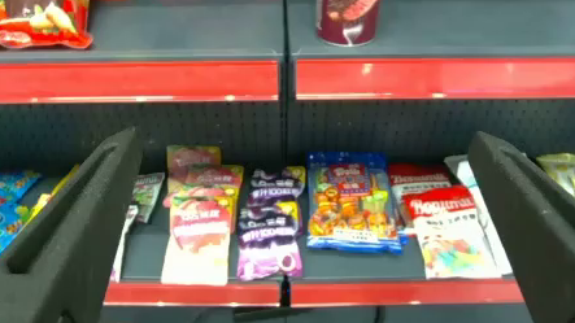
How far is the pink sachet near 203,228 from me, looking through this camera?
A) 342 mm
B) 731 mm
B
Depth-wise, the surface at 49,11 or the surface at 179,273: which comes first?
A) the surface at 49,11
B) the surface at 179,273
A
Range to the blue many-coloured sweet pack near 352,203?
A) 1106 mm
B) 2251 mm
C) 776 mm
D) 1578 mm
C
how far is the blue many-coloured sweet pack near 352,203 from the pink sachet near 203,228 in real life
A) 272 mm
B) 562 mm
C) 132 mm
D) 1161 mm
A
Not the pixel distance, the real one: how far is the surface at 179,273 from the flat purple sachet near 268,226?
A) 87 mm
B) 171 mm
B
